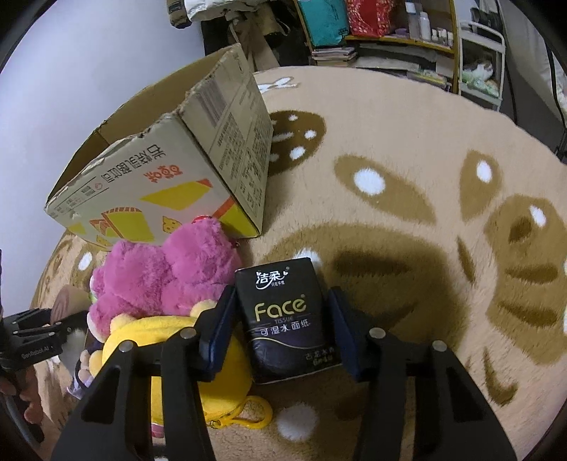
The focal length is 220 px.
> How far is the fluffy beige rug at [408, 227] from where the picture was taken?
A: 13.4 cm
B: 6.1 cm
A
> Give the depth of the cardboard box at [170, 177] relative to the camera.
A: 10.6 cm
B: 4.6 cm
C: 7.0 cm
A
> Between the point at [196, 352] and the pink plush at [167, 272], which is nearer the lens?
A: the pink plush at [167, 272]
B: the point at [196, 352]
B
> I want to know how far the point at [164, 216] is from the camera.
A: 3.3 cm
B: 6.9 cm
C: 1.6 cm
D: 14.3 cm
D
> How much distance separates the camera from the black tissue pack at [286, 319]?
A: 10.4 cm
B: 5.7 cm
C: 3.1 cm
A
